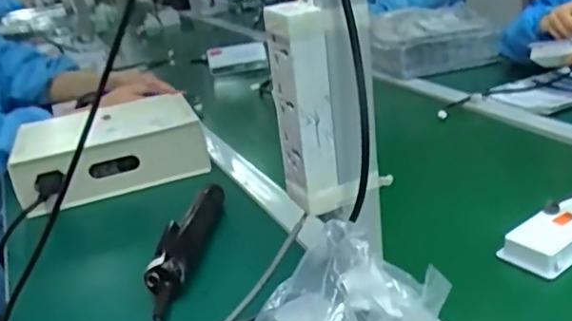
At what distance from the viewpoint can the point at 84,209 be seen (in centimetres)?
85.1

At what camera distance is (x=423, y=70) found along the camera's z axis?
1203 mm

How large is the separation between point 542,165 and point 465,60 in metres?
0.30

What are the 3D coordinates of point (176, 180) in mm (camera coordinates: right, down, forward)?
(-163, 31, 868)

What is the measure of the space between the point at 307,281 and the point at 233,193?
0.37m

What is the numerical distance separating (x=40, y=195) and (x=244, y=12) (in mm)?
1620

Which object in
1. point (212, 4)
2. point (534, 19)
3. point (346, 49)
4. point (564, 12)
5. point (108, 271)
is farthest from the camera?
point (212, 4)

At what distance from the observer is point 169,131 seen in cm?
83.7

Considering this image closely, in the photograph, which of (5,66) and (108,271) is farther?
(5,66)

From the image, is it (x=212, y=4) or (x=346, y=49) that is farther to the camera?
(x=212, y=4)

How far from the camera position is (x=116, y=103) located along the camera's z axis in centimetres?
105.0

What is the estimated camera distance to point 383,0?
168.0 centimetres

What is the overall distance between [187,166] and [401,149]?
1.816ft

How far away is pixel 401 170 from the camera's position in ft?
4.12

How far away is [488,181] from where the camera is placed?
1.14 meters

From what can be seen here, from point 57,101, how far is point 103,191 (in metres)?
0.61

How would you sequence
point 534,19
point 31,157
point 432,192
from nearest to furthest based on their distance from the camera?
point 31,157, point 534,19, point 432,192

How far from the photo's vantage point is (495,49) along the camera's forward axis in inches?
49.53

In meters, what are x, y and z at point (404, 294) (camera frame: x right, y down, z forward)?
(0.104, 0.117, 0.490)

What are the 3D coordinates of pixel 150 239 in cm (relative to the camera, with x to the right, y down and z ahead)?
(-16.7, 9.9, 71.9)

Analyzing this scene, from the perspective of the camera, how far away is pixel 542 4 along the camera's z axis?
3.882 ft

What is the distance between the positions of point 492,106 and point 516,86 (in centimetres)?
8.5
